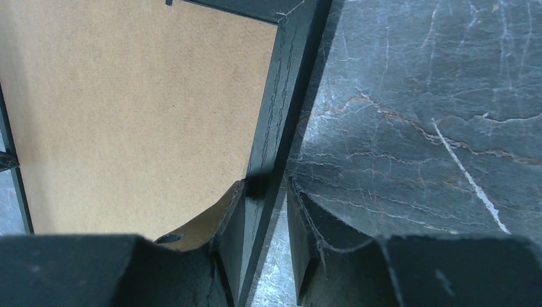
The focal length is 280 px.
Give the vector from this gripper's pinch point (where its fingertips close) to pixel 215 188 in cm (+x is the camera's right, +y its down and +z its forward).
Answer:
(-3.2, 0.4, 2.3)

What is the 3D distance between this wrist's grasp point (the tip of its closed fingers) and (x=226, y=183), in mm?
30

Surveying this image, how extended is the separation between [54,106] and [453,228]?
307 millimetres

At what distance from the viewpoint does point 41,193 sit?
0.318m

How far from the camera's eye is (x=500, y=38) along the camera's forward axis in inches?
3.67

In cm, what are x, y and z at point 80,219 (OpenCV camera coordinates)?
(-19.7, 6.7, 28.5)

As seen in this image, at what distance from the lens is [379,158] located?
0.125 m

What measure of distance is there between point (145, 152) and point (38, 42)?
139 mm

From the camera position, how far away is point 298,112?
0.450ft

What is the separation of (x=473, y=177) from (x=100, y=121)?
9.43 inches

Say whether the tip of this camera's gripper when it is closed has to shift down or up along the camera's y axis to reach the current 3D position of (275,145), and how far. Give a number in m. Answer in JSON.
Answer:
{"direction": "up", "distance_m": 0.021}

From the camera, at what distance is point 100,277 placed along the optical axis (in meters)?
0.031

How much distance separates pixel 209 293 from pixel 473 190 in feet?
0.356

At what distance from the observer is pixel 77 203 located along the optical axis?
276 mm

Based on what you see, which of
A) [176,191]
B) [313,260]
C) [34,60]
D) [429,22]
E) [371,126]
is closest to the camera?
[313,260]

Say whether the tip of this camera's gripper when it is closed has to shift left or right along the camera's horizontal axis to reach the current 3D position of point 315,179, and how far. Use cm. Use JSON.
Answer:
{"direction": "right", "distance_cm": 2.6}

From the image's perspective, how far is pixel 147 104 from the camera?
0.180 metres

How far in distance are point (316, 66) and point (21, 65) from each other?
0.919ft

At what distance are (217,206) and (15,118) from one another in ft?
1.050

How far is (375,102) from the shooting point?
0.119m

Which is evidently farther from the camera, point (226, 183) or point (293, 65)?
point (226, 183)

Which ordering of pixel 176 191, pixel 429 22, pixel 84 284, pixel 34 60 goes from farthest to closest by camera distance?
pixel 34 60
pixel 176 191
pixel 429 22
pixel 84 284

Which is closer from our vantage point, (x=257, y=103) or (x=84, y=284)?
(x=84, y=284)

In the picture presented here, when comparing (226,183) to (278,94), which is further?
(226,183)

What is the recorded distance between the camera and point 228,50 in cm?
13.8

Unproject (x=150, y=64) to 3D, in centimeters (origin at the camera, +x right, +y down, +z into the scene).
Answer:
(-7.3, -5.5, 16.9)

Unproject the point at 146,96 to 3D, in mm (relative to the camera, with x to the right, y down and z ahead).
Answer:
(-80, -38, 179)
